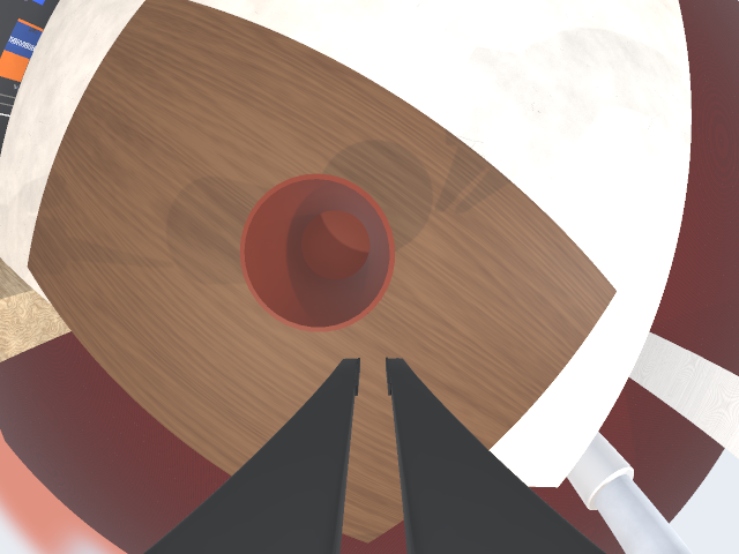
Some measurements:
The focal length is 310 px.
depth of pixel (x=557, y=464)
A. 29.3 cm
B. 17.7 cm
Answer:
A
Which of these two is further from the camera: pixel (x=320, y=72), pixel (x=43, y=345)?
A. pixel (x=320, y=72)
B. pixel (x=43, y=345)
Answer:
B
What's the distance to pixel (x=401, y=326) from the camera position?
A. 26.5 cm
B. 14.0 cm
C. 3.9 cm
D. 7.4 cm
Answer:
A
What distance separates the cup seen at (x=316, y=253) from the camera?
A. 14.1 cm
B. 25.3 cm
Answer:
B
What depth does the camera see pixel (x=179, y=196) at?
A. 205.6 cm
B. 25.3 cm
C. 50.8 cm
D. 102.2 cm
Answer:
B
